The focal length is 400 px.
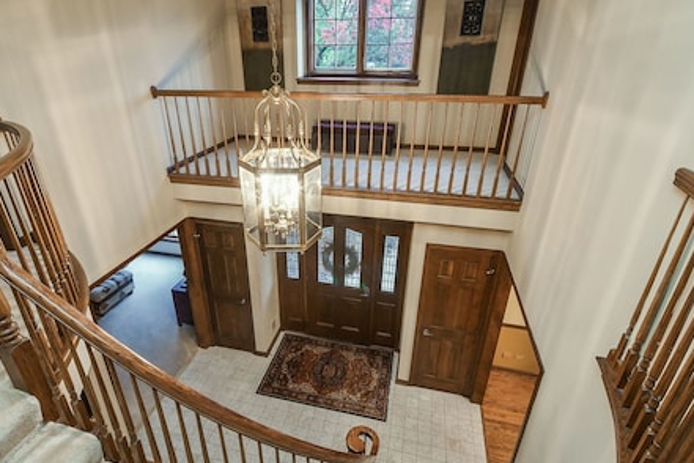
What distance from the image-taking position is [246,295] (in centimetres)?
510

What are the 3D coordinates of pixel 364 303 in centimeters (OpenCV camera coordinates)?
(20, 94, 530)

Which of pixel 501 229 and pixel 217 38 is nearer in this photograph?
pixel 501 229

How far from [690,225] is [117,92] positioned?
3.88 meters

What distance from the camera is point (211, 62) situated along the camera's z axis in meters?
4.83

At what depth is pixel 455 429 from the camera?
458 cm

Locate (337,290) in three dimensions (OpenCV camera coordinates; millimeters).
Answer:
(-156, 785, 5324)

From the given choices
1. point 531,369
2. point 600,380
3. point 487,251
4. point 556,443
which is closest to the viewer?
point 600,380

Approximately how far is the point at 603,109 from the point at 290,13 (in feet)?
12.8

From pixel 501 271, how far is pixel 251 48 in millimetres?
4018

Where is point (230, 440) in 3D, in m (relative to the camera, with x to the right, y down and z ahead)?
(-1.24, 2.19, 4.10)

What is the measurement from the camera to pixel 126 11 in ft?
11.0

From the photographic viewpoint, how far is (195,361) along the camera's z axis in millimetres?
5281

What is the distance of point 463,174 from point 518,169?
0.58m

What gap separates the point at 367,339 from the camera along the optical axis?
5.51 meters

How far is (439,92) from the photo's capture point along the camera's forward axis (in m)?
4.88

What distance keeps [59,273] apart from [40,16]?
75.7 inches

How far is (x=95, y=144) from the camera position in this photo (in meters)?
3.18

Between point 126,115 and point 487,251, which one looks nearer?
point 126,115

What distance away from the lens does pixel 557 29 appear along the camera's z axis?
311 centimetres

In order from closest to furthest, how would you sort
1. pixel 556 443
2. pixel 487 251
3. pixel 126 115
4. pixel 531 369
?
pixel 556 443 → pixel 126 115 → pixel 487 251 → pixel 531 369

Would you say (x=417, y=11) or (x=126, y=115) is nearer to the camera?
(x=126, y=115)

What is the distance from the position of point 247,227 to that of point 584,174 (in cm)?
193
